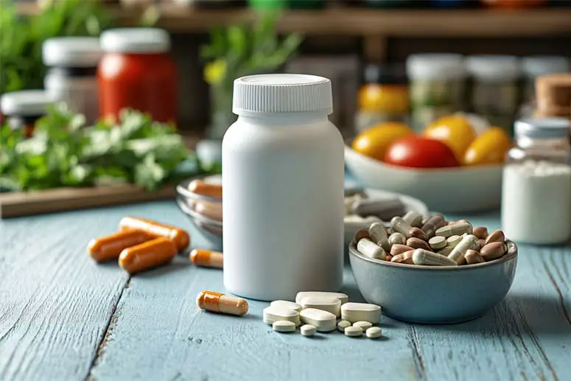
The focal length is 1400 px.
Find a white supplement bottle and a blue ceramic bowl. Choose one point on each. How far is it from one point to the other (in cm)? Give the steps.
White supplement bottle: at (282, 189), depth ≈ 79.2 cm
Blue ceramic bowl: at (433, 287), depth ≈ 76.1 cm
Gap in the image plane ≈ 9.8 cm
Depth gap = 79.2 − 76.1 = 3.1 cm
Straight-line distance = √(gap in the image plane² + depth gap²) = √(9.8² + 3.1²) = 10.3 cm
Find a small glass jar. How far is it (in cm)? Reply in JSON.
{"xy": [539, 183], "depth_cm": 92.6}
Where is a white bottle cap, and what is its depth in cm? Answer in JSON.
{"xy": [281, 94], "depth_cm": 78.3}
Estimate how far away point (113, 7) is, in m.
1.374
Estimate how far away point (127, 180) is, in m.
1.107
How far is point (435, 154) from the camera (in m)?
1.021
